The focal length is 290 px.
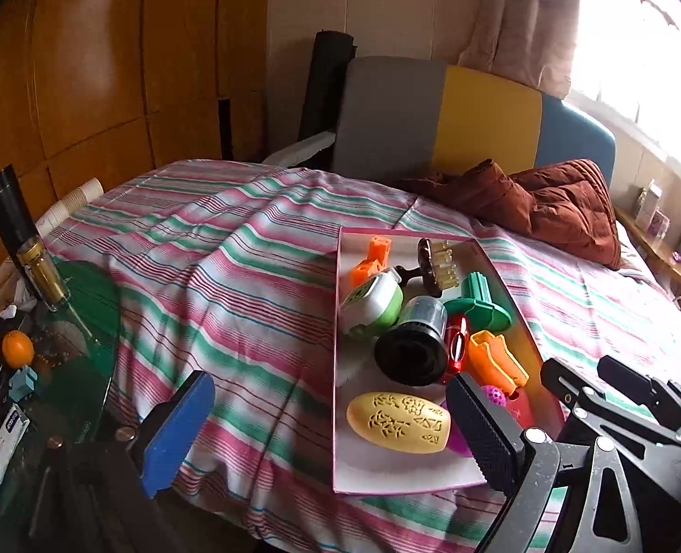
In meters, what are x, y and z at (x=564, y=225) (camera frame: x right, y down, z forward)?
(0.429, -0.102, 0.424)

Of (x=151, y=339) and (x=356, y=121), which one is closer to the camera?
(x=151, y=339)

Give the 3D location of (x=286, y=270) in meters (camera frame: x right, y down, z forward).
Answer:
(-0.064, -0.007, 0.340)

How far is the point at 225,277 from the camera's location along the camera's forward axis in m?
0.323

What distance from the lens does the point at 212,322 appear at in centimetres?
25.9

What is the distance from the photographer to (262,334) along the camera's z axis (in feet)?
0.857

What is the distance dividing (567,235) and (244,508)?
62.7 centimetres

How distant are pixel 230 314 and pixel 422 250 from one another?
206mm

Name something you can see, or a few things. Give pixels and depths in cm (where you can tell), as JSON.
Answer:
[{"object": "pink-edged shallow box", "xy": [339, 382]}, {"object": "green spool", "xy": [477, 306], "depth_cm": 25.1}, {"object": "cluttered glass side table", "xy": [89, 327]}, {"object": "dark bottle", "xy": [28, 243]}, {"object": "orange", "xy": [17, 348]}]

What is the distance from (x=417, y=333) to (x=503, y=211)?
37.9 cm

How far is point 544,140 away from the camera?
0.756 meters

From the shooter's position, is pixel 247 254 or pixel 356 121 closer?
pixel 247 254

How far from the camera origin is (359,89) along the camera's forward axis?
93.3 cm

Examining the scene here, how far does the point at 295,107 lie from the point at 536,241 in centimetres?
126.4

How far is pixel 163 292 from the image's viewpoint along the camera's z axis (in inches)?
11.55

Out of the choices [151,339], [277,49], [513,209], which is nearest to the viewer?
[151,339]

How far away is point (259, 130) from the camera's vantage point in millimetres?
1293

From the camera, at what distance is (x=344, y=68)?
97.0 centimetres
